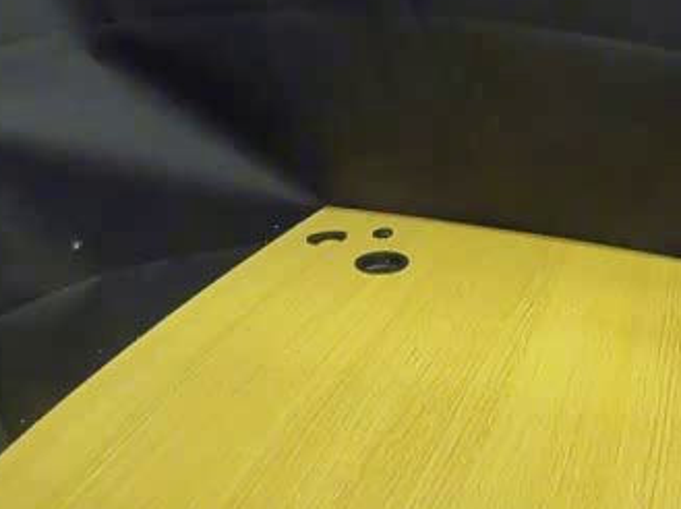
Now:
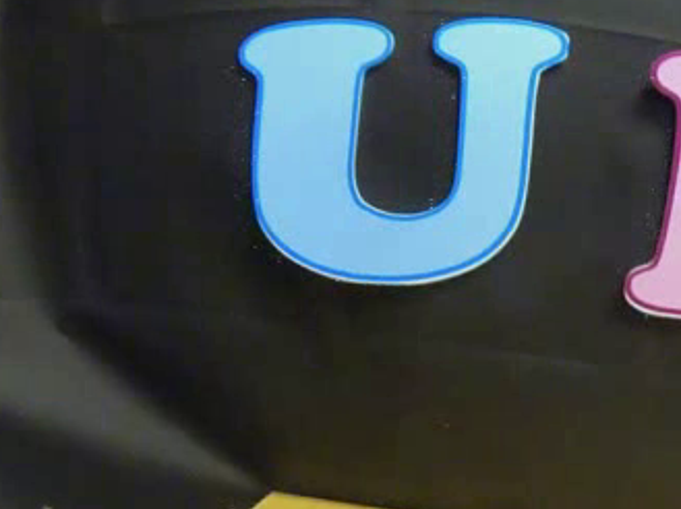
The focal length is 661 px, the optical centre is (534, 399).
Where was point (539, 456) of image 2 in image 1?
[631, 170]
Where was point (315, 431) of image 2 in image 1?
[374, 139]
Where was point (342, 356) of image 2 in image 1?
[407, 51]
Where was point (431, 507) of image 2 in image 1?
[502, 227]
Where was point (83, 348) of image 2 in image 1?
[119, 73]
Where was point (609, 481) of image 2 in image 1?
out of view
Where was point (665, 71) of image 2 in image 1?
out of view
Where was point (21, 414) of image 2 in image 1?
[49, 150]
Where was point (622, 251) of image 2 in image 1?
out of view
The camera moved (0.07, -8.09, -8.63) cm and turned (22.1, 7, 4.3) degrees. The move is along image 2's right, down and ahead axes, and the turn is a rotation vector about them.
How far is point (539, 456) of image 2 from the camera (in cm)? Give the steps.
In image 1: (631, 170)
Lens distortion: too large to triangulate
Depth by eye ≈ 74.3 cm
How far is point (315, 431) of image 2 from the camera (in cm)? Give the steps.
In image 1: (374, 139)
Lens distortion: too large to triangulate
Depth by eye ≈ 75.0 cm
